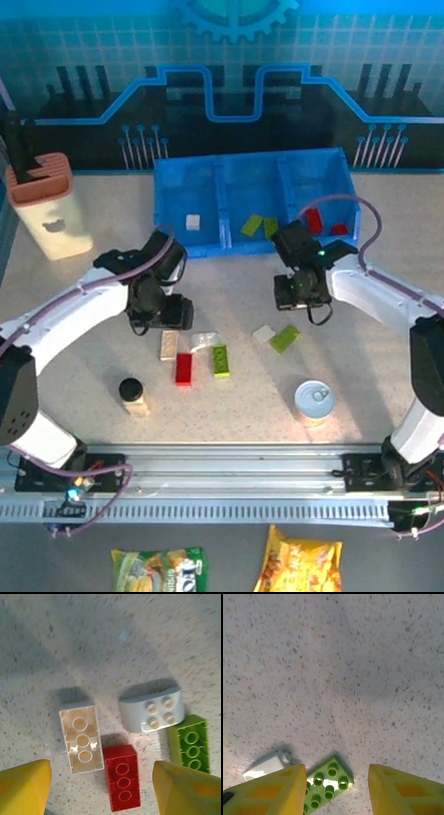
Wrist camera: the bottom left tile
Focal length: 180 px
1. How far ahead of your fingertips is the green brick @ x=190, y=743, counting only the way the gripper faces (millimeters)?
About 72 mm.
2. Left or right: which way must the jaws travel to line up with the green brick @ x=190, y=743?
Right.
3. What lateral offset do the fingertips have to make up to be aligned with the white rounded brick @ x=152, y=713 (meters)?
0.045 m right.
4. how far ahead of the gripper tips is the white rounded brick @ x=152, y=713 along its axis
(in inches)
About 2.9 in.
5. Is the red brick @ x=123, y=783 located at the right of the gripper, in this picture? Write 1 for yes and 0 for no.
1
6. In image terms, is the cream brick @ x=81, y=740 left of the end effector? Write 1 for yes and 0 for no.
1
